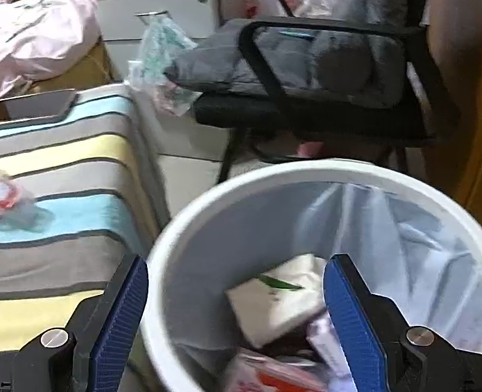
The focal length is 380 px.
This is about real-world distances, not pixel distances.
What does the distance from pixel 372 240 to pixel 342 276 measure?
23.7 centimetres

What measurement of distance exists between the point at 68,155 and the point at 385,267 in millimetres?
329

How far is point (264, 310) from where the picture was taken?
12.07 inches

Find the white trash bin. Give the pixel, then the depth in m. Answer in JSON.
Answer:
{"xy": [180, 241], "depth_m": 0.263}

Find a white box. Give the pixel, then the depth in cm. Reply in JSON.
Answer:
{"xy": [277, 296], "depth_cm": 31.2}

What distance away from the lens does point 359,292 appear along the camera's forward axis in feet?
0.32

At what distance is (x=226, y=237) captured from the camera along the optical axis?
0.999 ft

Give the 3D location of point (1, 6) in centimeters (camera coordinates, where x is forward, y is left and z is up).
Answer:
(105.8, 87.7, 67.9)

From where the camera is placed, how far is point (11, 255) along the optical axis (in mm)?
255

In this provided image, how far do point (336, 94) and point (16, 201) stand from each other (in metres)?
0.51

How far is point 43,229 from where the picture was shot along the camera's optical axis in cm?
27.7

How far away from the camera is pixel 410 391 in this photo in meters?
0.07

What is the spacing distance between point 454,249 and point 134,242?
25.6 cm

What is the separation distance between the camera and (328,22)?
0.51m

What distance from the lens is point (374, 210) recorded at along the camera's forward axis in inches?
12.37

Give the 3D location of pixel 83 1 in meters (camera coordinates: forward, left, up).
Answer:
(1.021, 0.499, 0.610)

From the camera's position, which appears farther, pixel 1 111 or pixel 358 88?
pixel 358 88

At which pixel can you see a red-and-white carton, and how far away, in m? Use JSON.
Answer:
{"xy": [272, 390], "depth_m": 0.250}

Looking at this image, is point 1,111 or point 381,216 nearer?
point 381,216

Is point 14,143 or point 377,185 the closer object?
point 377,185
